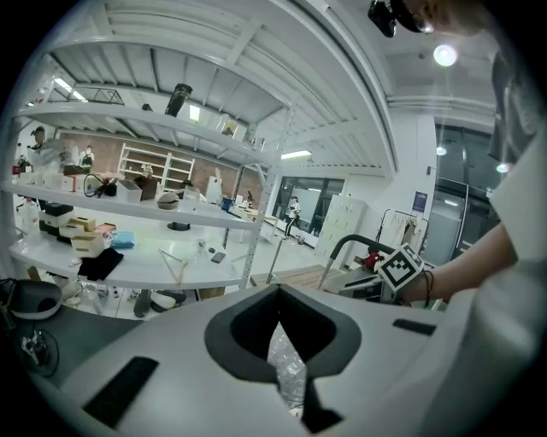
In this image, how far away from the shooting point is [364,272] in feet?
7.800

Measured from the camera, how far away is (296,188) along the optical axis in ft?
17.697

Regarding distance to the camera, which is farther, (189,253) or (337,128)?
(337,128)

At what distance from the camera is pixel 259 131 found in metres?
2.912

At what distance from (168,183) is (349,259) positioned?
6.900 meters

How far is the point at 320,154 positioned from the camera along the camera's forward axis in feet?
10.953

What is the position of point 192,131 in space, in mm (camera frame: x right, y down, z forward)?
(-370, -399, 453)

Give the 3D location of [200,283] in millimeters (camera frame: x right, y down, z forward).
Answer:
(-466, 399, 689)

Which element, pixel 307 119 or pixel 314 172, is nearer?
pixel 307 119

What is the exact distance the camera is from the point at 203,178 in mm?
5026

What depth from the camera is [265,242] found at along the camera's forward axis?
3612mm

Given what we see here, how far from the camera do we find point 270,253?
9.825ft

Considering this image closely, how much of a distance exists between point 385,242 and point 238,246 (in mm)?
3397

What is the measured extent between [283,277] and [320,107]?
2.806 meters

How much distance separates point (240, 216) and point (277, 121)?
2565 mm

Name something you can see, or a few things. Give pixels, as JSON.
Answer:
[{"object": "jug", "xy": [288, 371]}]

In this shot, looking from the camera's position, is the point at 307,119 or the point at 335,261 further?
the point at 335,261

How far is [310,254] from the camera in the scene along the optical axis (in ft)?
11.742
